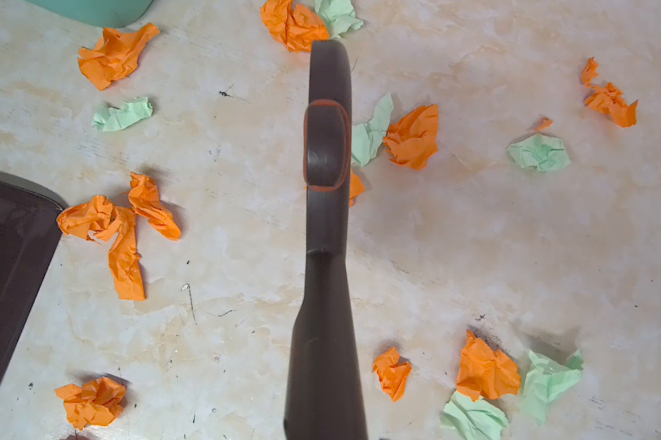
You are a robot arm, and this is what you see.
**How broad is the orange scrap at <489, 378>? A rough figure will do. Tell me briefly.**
The real width of the orange scrap at <489, 378> is roughly 54 mm.

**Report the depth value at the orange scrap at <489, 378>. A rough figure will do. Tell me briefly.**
The range from the camera to the orange scrap at <489, 378> is 327 mm.

